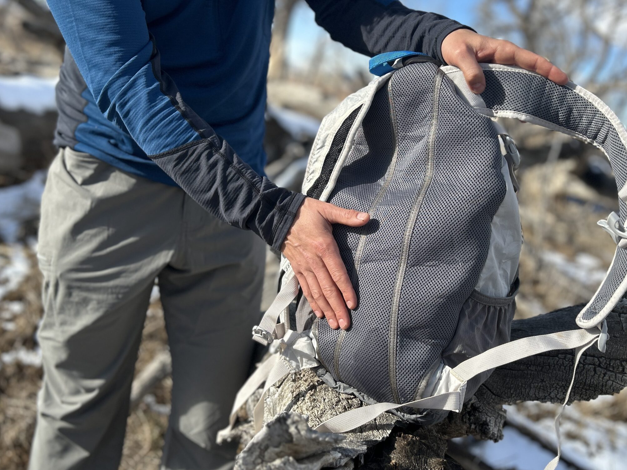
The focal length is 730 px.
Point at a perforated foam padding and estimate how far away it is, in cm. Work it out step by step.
Position in the image: (411, 231)
Edge pixels: (380, 399), (440, 73)
Apparent size = √((440 − 380)² + (399 − 73)²) = 331 px
Real size ≈ 47.6 cm
Distance from the camera = focal length × real size ÷ apparent size = 730 × 47.6 ÷ 331 = 105.0 cm
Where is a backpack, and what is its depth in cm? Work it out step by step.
Position in the image: (439, 241)
Edge pixels: (317, 429), (541, 77)
Apparent size = √((541 − 317)² + (429 − 77)²) = 417 px
Real size ≈ 60.8 cm
Distance from the camera = focal length × real size ÷ apparent size = 730 × 60.8 ÷ 417 = 106.4 cm
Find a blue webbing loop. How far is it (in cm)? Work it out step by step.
Position in the image: (388, 59)
Edge pixels: (369, 67), (428, 55)
Apparent size = √((428 − 369)² + (67 − 55)²) = 60 px
Real size ≈ 9.3 cm
Distance from the camera = focal length × real size ÷ apparent size = 730 × 9.3 ÷ 60 = 113.2 cm
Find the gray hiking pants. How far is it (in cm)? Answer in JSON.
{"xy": [109, 328], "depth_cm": 128.6}
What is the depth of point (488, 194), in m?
1.027
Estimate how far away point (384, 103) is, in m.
1.087
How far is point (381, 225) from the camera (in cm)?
104.4
